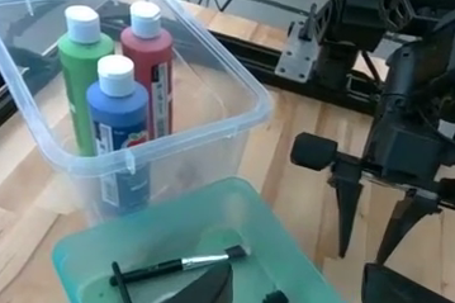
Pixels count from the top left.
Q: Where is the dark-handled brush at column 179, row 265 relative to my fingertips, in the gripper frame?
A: The hand-frame displacement from the fingertips to the dark-handled brush at column 179, row 265 is 9.3 cm to the left, 13.5 cm down and 26.2 cm forward.
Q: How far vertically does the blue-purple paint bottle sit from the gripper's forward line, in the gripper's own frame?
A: Jog 2.9 cm up.
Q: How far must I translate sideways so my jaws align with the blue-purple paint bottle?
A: Roughly 13.0 cm to the left for the blue-purple paint bottle.
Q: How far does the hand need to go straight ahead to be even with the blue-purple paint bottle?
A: It's 24.7 cm.
